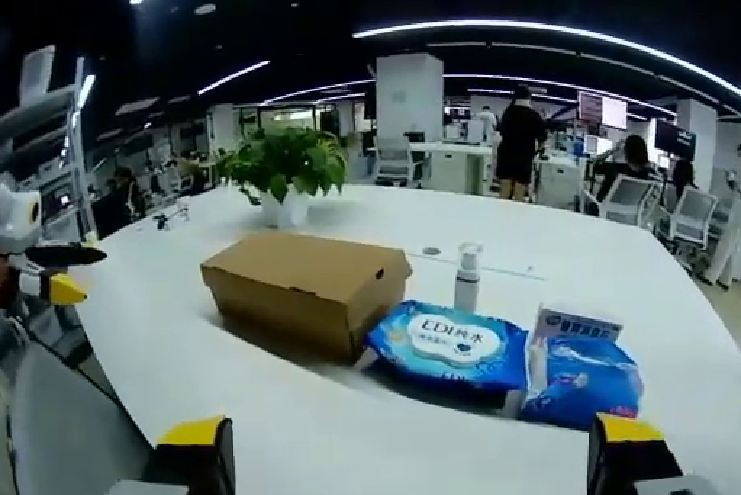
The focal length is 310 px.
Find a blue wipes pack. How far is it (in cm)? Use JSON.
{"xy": [441, 344], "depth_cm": 33.3}
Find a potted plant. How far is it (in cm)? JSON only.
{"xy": [280, 169], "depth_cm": 69.5}
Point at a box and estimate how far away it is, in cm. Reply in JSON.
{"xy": [312, 292], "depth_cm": 33.4}
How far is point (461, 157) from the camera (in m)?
2.980
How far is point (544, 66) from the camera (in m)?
4.303
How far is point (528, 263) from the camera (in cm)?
60.2
